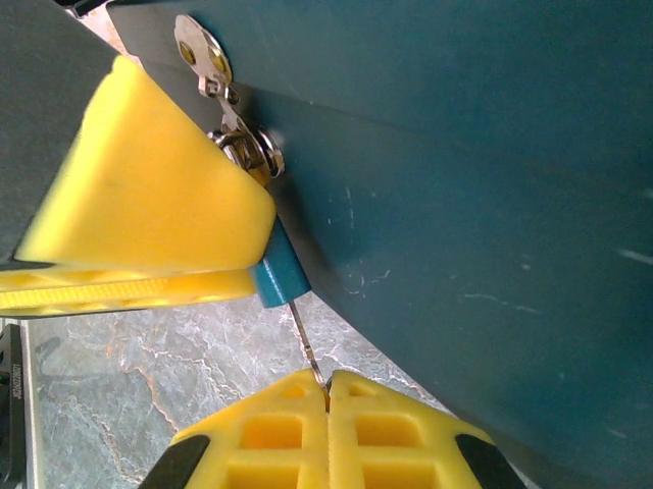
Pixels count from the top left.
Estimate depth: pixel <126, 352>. 0.277m
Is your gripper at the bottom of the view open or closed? The gripper is closed, with its fingertips pinched together.
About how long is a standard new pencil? About 19 centimetres
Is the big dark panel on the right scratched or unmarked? Scratched
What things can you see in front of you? I can see yellow gripper fingers, a small teal lock, a thin metal key, a metal hasp and a grey marbled surface.
